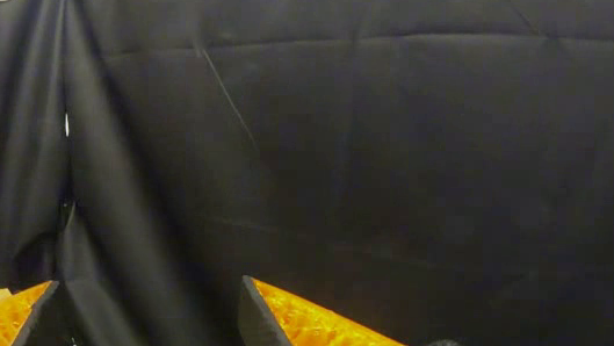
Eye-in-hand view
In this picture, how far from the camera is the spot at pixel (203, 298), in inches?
around 31.6 inches
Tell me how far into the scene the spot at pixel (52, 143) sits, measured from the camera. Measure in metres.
around 0.890 metres
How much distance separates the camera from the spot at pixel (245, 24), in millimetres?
around 650 millimetres
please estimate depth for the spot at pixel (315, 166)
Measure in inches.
around 24.7 inches
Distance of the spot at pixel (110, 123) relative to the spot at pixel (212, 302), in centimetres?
around 57.5 centimetres
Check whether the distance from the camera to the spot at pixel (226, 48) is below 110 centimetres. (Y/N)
Y
